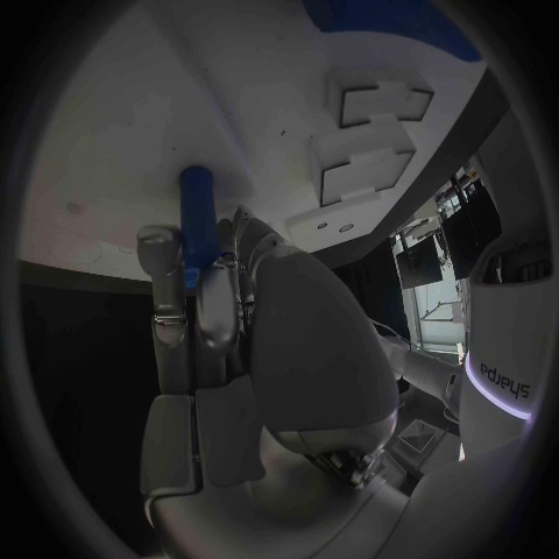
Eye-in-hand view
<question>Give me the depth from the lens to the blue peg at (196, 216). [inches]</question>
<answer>roughly 2.3 in</answer>
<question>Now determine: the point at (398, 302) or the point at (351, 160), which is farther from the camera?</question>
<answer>the point at (398, 302)</answer>
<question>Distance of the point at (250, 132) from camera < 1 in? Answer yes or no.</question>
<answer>no</answer>
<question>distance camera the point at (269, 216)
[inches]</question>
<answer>roughly 5.7 in</answer>
